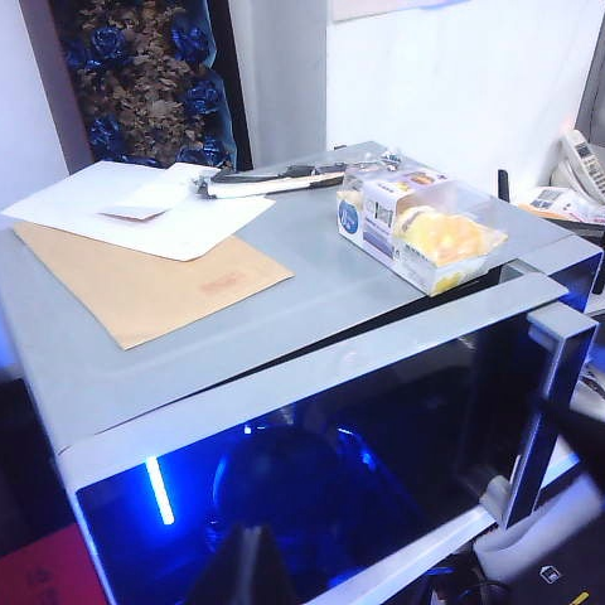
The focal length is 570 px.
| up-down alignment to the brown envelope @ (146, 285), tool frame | Down 12.1 centimeters. |
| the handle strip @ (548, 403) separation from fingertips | 40.3 centimeters. |
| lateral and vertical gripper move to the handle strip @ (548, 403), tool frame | Right 19.4 centimeters / down 20.4 centimeters. |
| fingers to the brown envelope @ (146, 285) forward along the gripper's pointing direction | 32.5 centimeters. |
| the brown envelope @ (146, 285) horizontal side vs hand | Left. |
